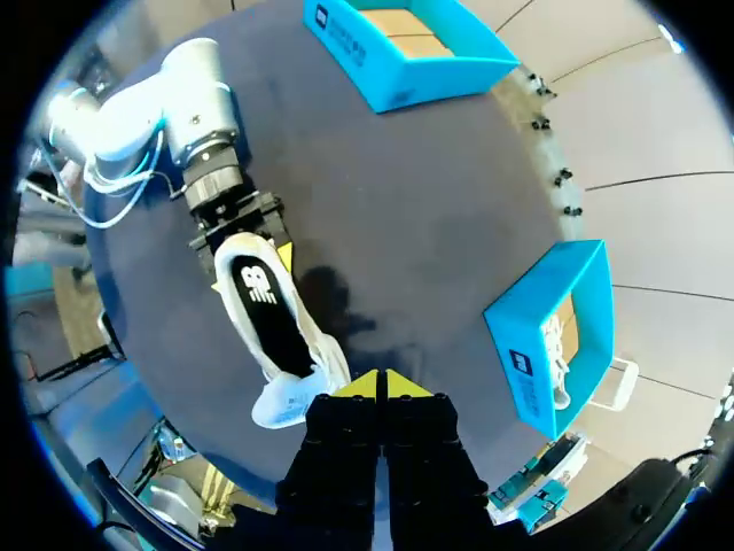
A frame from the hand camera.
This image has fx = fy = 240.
[request] what is distance of the shoe at pixel (273, 323) to the camera
[reply] 29.3 centimetres.
[request] Depth check: is pixel (465, 161) in front of pixel (299, 146) from the camera's point of view? Write 1 for yes and 0 for no.
[reply] 0
[request] Looking at this photo, would you say pixel (489, 396) is nearer to the camera than pixel (374, 161)? Write 1 for yes and 0 for no.
[reply] 0
